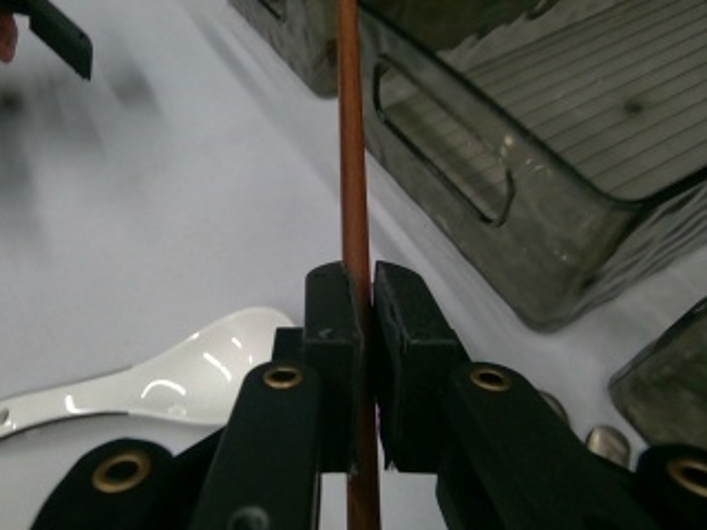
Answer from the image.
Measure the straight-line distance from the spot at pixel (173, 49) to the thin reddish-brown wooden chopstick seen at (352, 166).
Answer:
roughly 26.3cm
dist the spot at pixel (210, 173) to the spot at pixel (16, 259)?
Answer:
roughly 10.6cm
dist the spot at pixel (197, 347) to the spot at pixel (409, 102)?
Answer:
Approximately 13.1cm.
